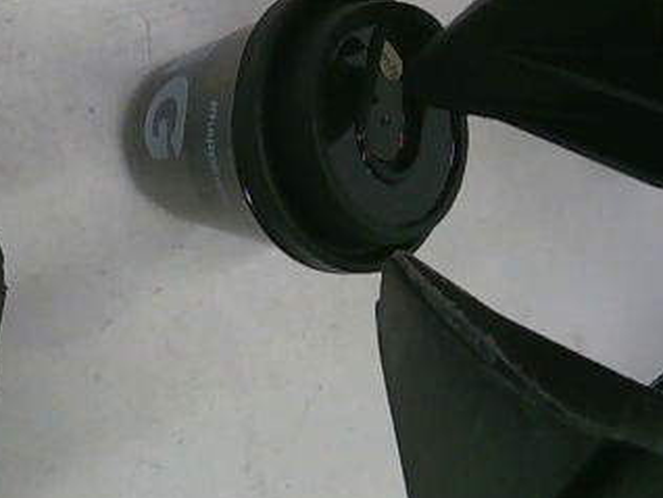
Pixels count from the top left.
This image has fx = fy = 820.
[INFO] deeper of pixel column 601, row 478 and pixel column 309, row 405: Pixel column 309, row 405.
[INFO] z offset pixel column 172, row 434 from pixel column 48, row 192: 4.3cm.
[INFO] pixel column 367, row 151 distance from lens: 23.0cm.
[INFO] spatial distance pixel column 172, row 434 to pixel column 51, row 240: 9.4cm.
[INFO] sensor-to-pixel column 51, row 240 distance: 28.5cm.
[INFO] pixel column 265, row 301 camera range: 35.3cm.
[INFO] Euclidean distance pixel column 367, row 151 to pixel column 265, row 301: 13.8cm.
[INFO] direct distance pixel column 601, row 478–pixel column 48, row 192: 25.0cm.
